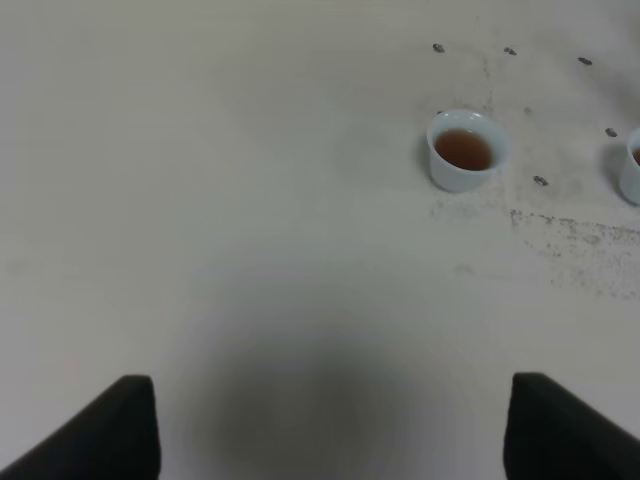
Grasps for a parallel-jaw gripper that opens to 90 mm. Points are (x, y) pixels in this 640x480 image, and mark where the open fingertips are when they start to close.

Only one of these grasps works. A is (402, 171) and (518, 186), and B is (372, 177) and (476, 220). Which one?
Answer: A

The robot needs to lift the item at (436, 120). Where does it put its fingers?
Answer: [[406, 145], [511, 186]]

